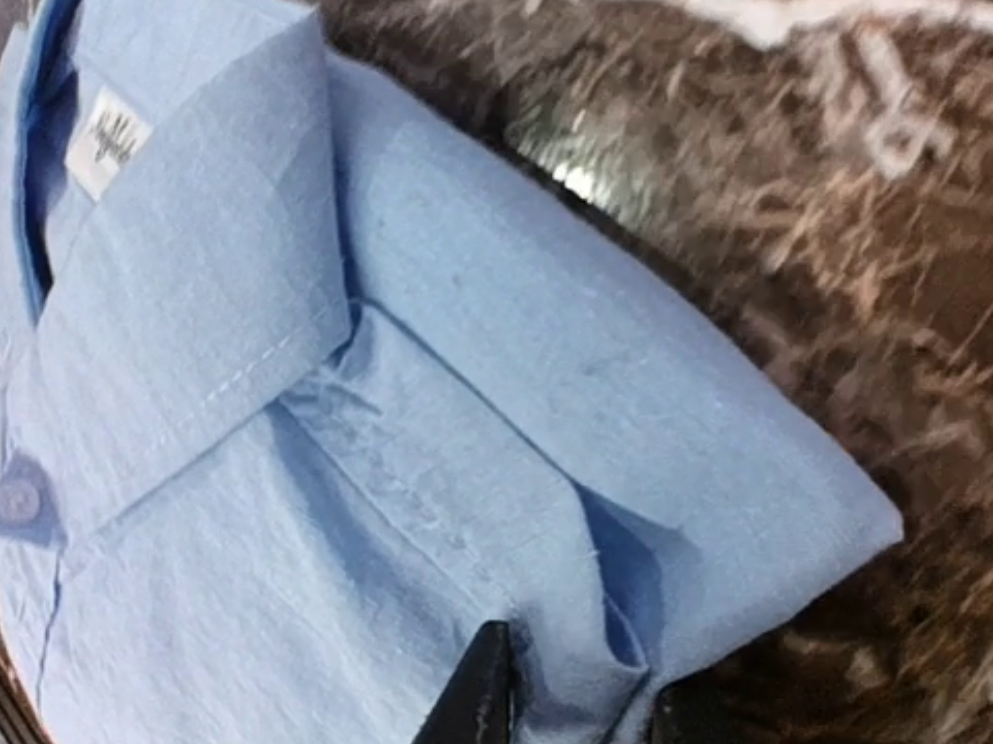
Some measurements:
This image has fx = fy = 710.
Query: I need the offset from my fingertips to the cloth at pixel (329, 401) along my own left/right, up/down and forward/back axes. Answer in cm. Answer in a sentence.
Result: I'd say 4.0 centimeters left, 2.5 centimeters up and 2.7 centimeters forward.
